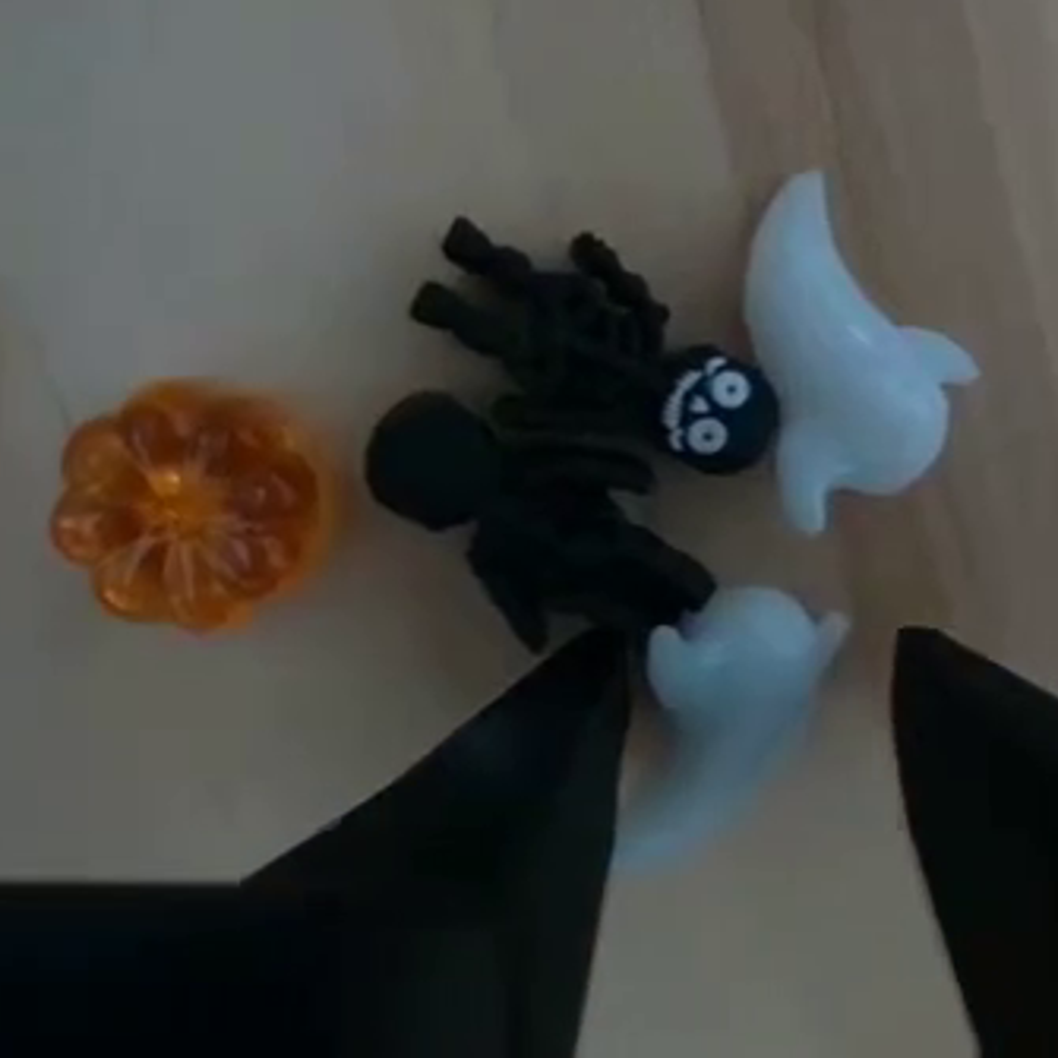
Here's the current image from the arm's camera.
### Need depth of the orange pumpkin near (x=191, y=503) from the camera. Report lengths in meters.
Its depth is about 0.089 meters.

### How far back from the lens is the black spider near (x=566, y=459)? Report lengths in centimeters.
9.6 centimeters or so.

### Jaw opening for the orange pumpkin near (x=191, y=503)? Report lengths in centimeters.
About 2.2 centimeters.

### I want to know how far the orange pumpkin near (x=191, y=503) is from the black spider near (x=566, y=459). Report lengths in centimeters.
It's about 3.3 centimeters.

